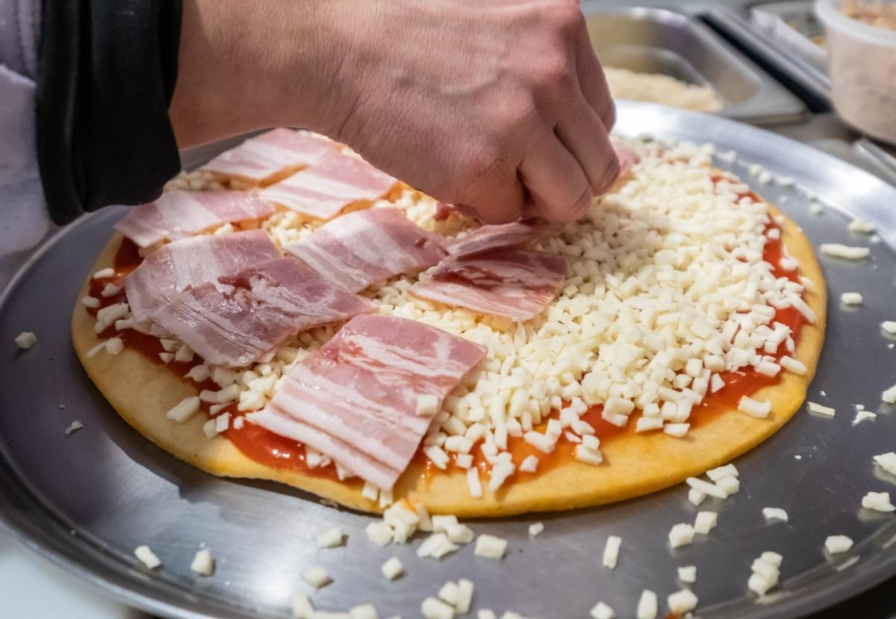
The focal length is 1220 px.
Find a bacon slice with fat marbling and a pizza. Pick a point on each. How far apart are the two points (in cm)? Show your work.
Bacon slice with fat marbling: pixel (370, 393), depth ~ 44.2 cm
Pizza: pixel (453, 333), depth ~ 47.9 cm
Gap across the image ~ 3.7 cm
Depth gap = 47.9 - 44.2 = 3.7 cm
Straight-line distance = sqrt(gap across the image**2 + depth gap**2) = sqrt(3.7**2 + 3.7**2) = 5.2 cm
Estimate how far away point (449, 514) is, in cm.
42.5
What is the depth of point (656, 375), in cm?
45.8
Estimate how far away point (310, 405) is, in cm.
44.0
